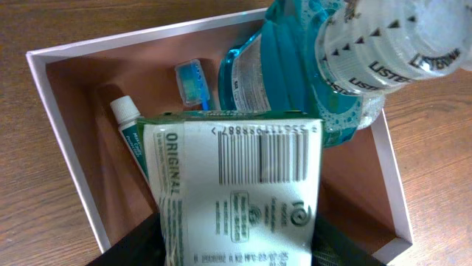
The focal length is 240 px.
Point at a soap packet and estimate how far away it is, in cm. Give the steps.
Location: (233, 161)
Opposite edges: (150, 188), (318, 188)
Size in the image = 318 - 150 = 168 px
Real size: about 4.9 cm
Distance from the camera = focal length * real size / size in the image = 240 * 4.9 / 168 = 7.0 cm
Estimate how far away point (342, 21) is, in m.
0.078
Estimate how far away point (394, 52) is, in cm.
6.5
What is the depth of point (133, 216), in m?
0.202
